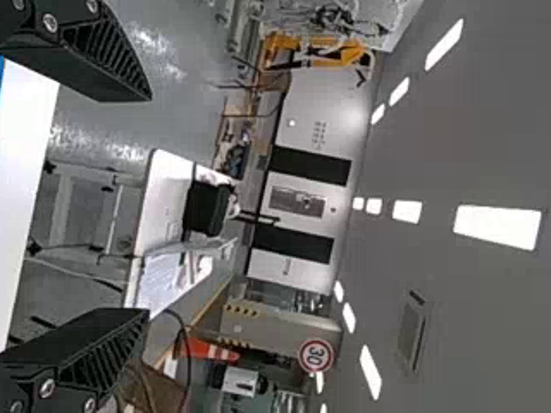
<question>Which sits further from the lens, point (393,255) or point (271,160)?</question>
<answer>point (271,160)</answer>
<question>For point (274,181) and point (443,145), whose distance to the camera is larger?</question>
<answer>point (274,181)</answer>
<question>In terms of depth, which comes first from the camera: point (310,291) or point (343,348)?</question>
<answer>point (343,348)</answer>
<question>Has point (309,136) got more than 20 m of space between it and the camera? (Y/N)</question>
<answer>N</answer>
